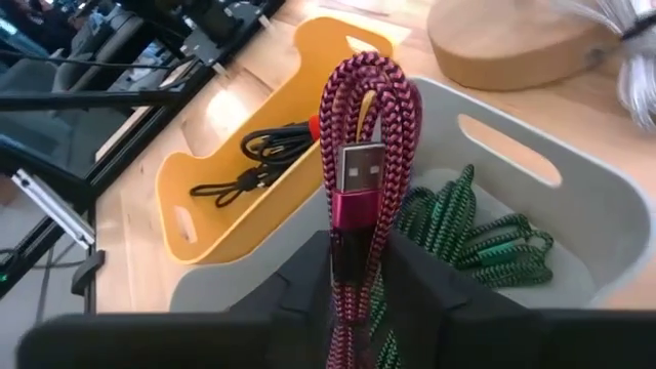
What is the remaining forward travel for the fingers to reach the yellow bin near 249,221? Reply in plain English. Projected onto the approach axis, the distance from the fingertips to the yellow bin near 249,221 comes to 8.2 cm.
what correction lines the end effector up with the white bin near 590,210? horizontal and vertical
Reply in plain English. Getting the TCP in line with the white bin near 590,210 takes 8.7 cm right and 0.5 cm up.
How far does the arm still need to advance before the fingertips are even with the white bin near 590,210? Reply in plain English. Only counting the approach direction, the white bin near 590,210 is forward of the fingertip plane by 1.4 cm.
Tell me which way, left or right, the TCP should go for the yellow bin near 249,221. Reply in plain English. The side of the gripper that the yellow bin near 249,221 is on is the left.
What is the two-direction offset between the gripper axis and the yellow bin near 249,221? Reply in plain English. To center the yellow bin near 249,221 on the tool axis, the gripper moves 5.6 cm left and 3.4 cm down.
